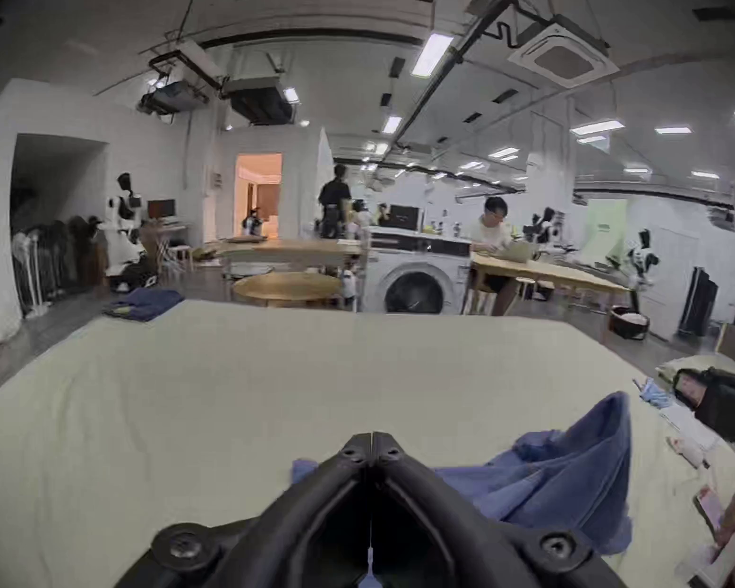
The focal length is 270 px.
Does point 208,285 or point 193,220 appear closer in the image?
point 208,285

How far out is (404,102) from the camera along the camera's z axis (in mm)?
7128

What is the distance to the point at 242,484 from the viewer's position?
10.52 inches

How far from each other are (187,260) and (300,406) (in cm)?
433.2

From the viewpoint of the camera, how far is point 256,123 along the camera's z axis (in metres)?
5.135

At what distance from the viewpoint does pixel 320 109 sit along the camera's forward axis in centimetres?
717.5

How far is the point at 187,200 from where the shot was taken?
477.4 centimetres

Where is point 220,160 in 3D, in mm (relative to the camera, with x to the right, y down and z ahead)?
(-3387, -3179, 5208)

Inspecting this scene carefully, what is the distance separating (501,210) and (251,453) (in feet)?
7.846

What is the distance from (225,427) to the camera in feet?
1.185

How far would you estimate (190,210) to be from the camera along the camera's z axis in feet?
15.870

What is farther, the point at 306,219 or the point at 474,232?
the point at 306,219

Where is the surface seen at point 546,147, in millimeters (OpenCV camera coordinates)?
(4334, -3694, 5056)

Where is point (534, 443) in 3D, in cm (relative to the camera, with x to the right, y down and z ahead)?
(28.0, 24.3, 34.5)

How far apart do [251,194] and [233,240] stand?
546.9cm

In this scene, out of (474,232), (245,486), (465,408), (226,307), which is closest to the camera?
(245,486)

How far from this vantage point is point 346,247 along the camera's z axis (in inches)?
60.29

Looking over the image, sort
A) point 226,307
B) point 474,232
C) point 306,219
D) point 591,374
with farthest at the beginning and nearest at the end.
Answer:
point 306,219
point 474,232
point 226,307
point 591,374

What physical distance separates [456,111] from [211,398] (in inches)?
400.10

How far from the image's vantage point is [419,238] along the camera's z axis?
1.400 meters

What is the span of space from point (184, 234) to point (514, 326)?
232.02 inches

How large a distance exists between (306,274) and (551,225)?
390.3 centimetres

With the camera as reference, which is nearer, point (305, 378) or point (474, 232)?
point (305, 378)
